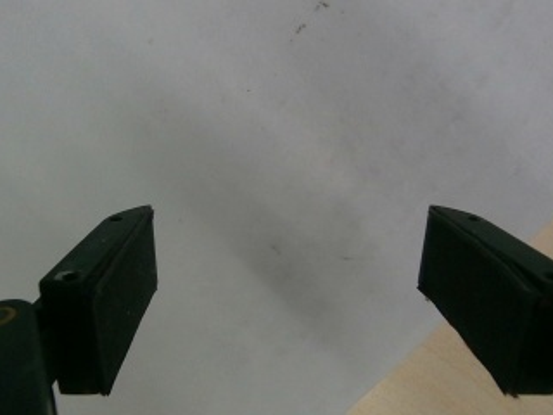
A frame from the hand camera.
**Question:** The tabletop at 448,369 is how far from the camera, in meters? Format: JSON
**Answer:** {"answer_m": 0.169}

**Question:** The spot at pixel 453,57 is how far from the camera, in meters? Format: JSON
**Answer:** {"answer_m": 0.140}

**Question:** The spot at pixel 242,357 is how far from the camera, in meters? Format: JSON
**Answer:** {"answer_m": 0.155}

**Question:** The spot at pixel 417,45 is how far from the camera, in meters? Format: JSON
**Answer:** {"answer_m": 0.140}

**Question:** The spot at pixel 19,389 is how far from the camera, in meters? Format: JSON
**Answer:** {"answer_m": 0.047}

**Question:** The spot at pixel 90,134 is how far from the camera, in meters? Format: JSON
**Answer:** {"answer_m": 0.144}

